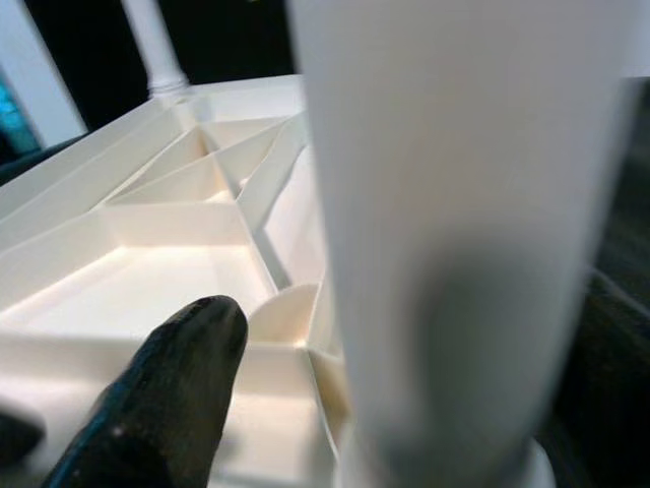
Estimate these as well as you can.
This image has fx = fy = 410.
Prompt: Give the depth of the spot at (202, 342) relative to the camera. Use inches. Leave out the unit.
Response: 3.0

Prompt: Depth ordering question: the spot at (236, 171) in front of the spot at (158, 289) relative to the camera? Return a boolean.
Response: False

Prompt: From where this photo was taken, how far away is the spot at (288, 452)? Use inches. Leave out the unit.
Response: 5.2

Prompt: Report the depth value at the spot at (214, 184). Use inches. Leave out the unit.
Response: 12.9

Prompt: Checking: how far is the spot at (601, 425) from my camera right now? Use inches. Leave out the unit.
Response: 2.2

